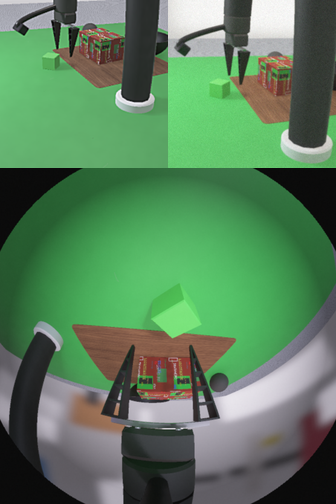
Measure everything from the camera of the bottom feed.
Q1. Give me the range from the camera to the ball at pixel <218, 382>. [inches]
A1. 12 inches.

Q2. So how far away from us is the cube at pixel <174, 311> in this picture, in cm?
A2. 11 centimeters.

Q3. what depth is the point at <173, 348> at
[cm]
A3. 23 centimeters.

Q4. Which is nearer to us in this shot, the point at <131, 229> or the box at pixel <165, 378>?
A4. The point at <131, 229>.

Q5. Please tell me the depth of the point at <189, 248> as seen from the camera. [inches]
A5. 4 inches.

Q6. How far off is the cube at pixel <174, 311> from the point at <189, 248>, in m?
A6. 0.07 meters.

